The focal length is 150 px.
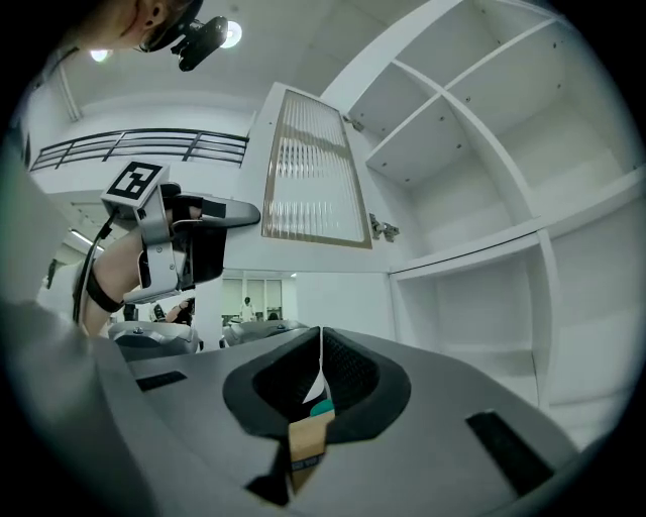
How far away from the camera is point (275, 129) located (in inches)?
10.99

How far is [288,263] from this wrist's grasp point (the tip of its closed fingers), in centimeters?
12.3

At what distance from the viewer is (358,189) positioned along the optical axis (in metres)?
0.342

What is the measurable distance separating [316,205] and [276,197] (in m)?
0.073

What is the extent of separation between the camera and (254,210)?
196 millimetres

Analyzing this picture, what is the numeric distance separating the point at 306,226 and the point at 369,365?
215 millimetres

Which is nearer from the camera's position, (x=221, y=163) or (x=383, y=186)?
(x=383, y=186)

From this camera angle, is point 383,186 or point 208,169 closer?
point 383,186

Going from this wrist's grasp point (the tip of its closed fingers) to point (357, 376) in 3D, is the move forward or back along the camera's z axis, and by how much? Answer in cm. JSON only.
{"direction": "back", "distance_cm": 3.8}

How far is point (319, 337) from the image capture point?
10.2cm

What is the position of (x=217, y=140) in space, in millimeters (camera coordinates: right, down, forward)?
(-1657, -1796, 1765)

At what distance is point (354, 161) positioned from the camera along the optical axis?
1.229 ft

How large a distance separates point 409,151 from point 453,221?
239 mm

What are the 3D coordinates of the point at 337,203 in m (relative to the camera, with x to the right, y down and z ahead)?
(0.028, -0.104, 0.295)

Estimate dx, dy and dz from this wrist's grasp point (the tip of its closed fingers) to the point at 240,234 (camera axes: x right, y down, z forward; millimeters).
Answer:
(-106, -81, 87)

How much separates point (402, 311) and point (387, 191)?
1.075 feet

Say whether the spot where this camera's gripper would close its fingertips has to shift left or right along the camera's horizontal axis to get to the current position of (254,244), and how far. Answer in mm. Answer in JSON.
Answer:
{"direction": "left", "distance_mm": 87}

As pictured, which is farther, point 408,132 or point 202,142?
point 202,142

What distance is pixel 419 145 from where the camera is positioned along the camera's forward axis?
321mm

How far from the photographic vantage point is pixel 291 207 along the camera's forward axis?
0.243 meters

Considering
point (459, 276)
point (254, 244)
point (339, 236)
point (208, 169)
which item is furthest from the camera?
point (208, 169)

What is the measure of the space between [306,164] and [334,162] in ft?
0.273

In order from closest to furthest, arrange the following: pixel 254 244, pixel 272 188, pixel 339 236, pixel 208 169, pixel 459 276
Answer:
pixel 254 244 < pixel 272 188 < pixel 339 236 < pixel 459 276 < pixel 208 169

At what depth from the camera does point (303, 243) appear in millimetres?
234

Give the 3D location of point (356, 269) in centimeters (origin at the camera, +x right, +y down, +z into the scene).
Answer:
(6.0, 2.4, 26.9)

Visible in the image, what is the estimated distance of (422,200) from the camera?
45.6cm

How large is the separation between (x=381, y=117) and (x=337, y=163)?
432 mm
